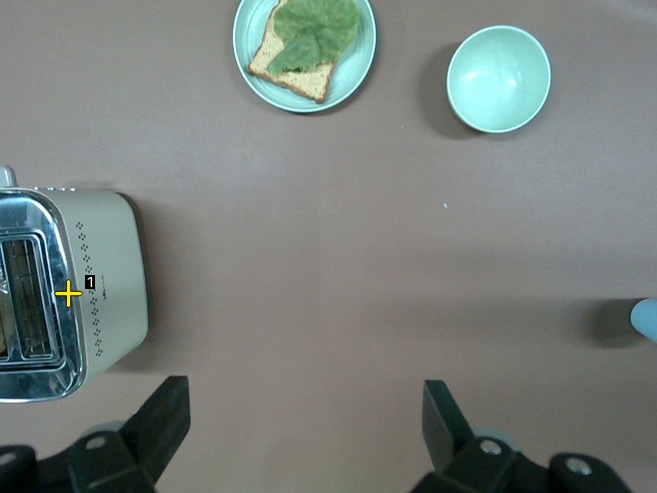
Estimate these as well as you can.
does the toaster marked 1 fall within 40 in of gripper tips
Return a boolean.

True

